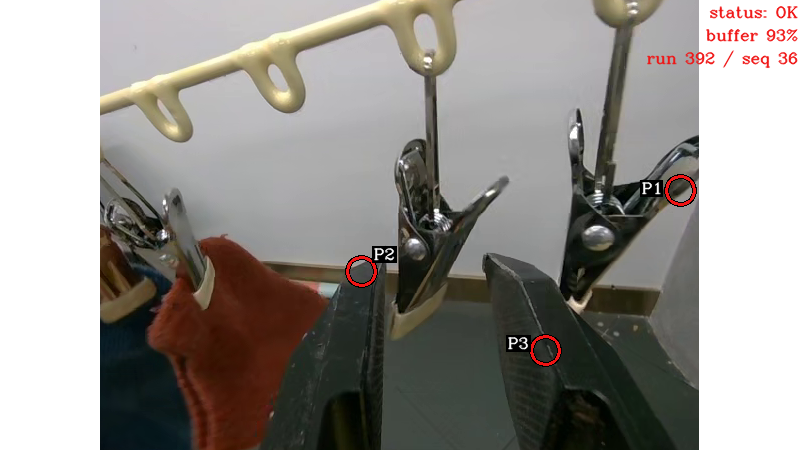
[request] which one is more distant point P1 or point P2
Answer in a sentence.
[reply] The farther one is point P1.
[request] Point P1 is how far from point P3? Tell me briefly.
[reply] 4.7 inches or so.
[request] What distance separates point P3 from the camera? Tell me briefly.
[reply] Close to 2.6 inches.
